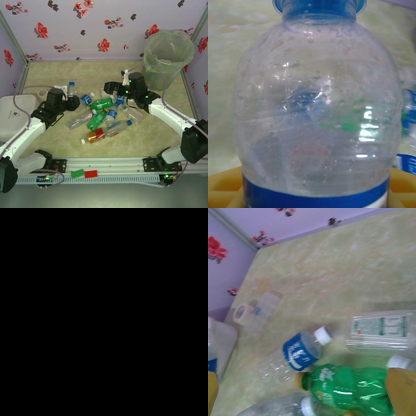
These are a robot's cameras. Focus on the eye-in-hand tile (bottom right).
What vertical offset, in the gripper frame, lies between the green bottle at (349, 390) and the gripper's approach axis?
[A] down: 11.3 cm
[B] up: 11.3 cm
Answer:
A
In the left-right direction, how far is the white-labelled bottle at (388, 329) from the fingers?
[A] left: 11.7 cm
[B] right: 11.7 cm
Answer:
B
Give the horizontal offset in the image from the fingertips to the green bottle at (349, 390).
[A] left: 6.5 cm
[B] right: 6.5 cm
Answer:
B
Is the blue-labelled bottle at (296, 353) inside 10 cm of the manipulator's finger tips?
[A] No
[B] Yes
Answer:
A
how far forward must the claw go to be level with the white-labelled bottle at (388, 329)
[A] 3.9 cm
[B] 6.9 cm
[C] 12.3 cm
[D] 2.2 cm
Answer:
C
